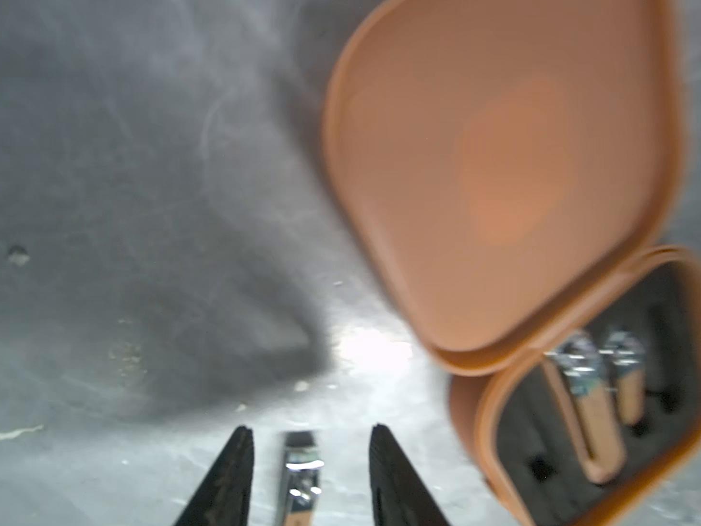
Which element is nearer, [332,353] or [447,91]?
[447,91]

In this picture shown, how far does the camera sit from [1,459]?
86 mm

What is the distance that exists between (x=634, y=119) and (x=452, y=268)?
7.1 centimetres

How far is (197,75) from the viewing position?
82mm

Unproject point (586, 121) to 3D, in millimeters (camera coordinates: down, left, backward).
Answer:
(-40, -70, -104)

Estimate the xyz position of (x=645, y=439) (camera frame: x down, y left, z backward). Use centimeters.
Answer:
(7.1, -12.6, -15.3)

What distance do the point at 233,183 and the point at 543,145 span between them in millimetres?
92

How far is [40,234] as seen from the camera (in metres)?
0.077

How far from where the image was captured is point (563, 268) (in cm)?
11.8

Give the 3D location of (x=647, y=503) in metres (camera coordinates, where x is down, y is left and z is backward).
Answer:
(0.124, -0.162, -0.197)

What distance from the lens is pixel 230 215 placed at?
0.092 m

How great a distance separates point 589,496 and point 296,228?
168mm

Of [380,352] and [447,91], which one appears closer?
[447,91]

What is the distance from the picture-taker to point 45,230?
7.8 cm

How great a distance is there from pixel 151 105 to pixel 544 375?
151 mm

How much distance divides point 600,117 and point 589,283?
51mm

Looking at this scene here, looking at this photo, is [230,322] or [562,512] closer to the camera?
[230,322]

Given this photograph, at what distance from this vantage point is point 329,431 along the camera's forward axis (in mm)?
121

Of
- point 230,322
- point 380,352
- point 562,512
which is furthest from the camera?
point 562,512

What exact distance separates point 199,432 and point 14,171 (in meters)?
0.089

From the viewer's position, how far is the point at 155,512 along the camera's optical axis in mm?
105

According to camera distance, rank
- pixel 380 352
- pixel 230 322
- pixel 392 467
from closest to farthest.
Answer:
pixel 392 467 → pixel 230 322 → pixel 380 352

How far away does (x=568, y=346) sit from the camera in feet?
0.407
